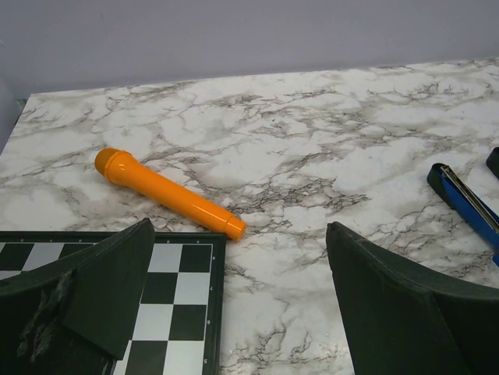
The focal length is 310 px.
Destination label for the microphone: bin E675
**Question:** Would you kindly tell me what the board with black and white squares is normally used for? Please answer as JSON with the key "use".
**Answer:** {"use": "playing board games such as chess"}

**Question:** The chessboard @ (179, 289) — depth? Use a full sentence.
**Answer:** The chessboard @ (179, 289) lies at roughly 0.330 meters from the camera.

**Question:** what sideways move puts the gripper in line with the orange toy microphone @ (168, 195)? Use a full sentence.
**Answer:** The lateral move that lines the hand up with the orange toy microphone @ (168, 195) is 0.102 meters left.

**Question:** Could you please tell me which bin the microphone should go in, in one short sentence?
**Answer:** The microphone should go in bin E675.

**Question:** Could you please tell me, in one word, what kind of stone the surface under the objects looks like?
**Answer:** Marble

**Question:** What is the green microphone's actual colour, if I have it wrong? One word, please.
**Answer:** Orange

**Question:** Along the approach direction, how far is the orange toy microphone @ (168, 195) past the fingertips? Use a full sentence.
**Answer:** The forward offset of the orange toy microphone @ (168, 195) from the gripper's fingertips along the gripper's axis is 0.169 meters.

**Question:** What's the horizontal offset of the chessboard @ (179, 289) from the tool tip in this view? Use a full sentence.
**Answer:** Laterally, the chessboard @ (179, 289) lies away from the gripper tips by 0.071 meters left.

